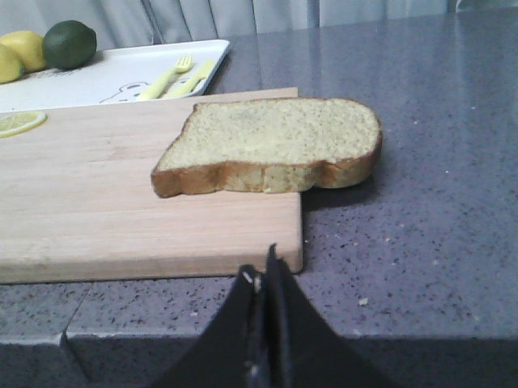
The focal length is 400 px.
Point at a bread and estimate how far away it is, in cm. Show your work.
Position in the image: (295, 143)
Edges: (167, 149), (381, 141)
Apparent size = sqrt((381 - 167)^2 + (149 - 141)^2) = 214 px
Real size: about 14.2 cm
Depth = focal length * real size / apparent size = 400 * 14.2 / 214 = 26.5 cm
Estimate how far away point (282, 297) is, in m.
0.091
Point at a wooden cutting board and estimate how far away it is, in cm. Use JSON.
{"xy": [83, 217], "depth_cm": 24.6}
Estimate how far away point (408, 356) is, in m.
0.172
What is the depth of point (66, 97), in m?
0.513
